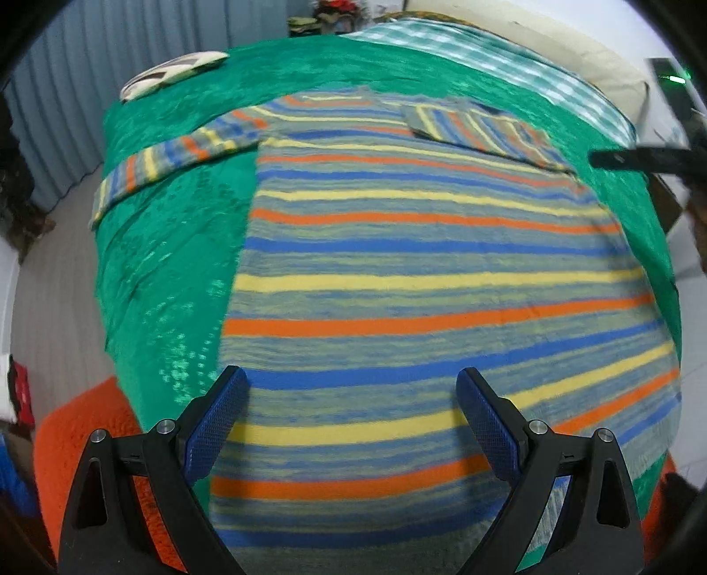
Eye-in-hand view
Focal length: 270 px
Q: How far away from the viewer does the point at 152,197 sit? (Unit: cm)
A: 19.8
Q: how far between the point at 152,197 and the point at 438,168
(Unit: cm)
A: 27.0
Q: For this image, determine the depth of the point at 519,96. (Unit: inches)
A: 20.5
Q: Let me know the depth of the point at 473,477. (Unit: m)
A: 0.093
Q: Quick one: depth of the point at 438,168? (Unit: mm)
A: 220
